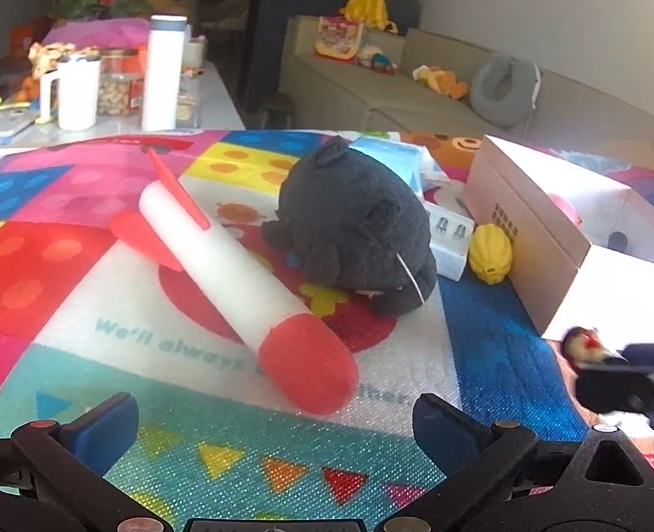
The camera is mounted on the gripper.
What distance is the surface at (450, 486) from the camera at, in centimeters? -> Approximately 7.3 centimeters.
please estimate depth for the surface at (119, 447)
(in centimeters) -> Estimated at 11.0 centimeters.
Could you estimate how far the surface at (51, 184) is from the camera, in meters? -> 0.295 meters from the camera.
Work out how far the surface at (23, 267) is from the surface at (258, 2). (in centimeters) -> That's roughly 261.2 centimeters.
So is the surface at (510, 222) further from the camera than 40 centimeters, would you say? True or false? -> False
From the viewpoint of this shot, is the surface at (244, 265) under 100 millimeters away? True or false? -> False
